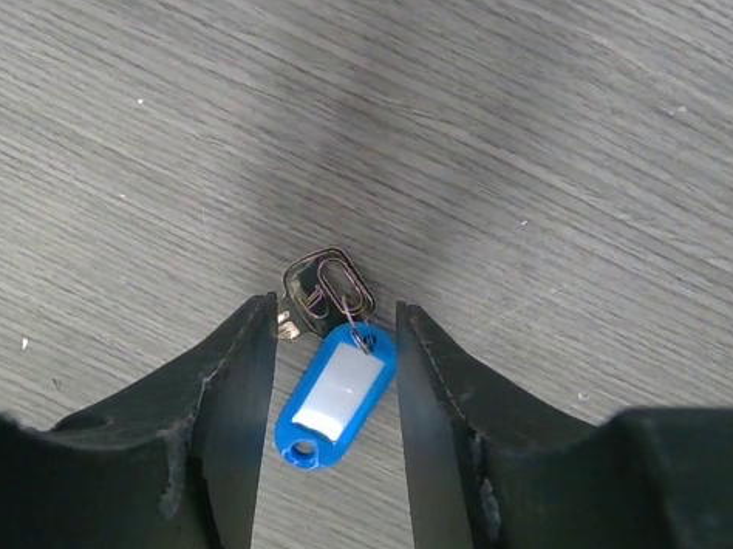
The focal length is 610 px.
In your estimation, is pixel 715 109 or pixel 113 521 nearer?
pixel 113 521

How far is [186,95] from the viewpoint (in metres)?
0.155

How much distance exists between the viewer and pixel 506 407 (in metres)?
0.084

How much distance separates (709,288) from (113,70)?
0.171 meters

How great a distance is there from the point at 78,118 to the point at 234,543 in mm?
118

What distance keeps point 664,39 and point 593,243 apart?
0.055 meters

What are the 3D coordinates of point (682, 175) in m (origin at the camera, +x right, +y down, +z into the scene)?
(0.084, -0.026, 0.161)

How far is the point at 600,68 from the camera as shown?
15.5cm

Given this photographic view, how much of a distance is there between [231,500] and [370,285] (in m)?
0.085

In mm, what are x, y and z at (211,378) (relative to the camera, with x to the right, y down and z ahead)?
(-24, 16, 93)

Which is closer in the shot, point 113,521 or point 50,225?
point 113,521

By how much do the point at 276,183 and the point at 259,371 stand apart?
60 millimetres

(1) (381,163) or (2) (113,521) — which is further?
(1) (381,163)

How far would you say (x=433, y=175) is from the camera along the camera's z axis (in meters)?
0.161

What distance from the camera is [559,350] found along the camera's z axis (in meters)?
0.173

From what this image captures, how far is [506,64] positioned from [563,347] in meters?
0.079

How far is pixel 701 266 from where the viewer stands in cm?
16.7

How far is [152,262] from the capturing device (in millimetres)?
166

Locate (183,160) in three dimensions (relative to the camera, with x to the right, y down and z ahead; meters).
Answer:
(-0.049, -0.031, 0.159)

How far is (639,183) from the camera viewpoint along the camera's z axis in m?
0.162

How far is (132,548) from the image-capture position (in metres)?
0.058
